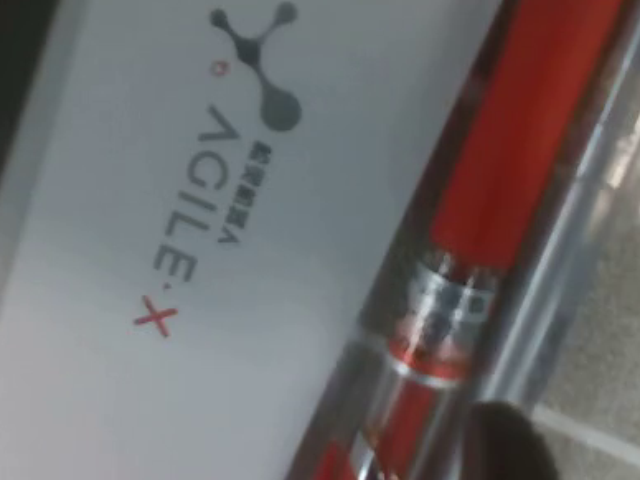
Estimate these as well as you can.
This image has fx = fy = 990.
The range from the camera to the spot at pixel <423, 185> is 14 centimetres.
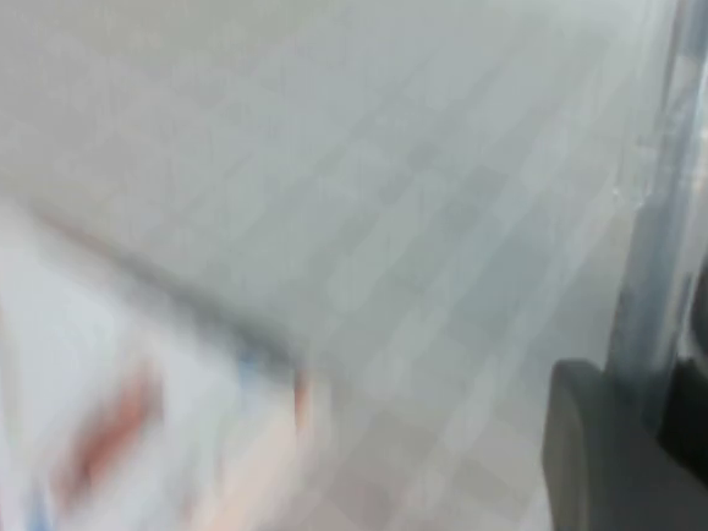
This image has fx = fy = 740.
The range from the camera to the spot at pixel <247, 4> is 62 centimetres.
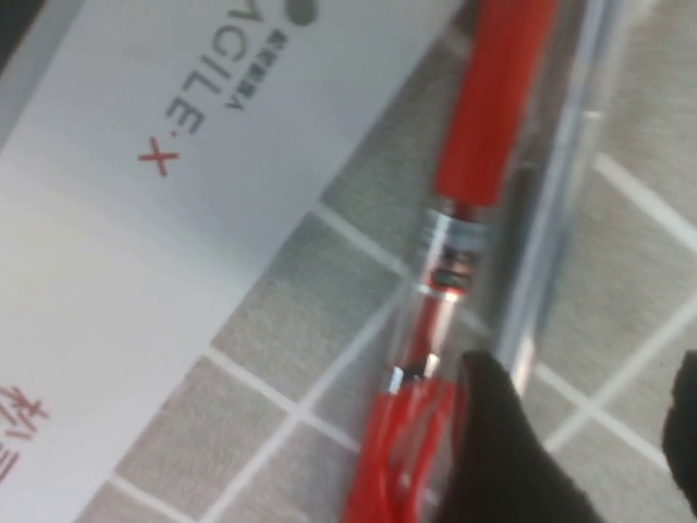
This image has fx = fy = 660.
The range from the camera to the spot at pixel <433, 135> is 12 centimetres.
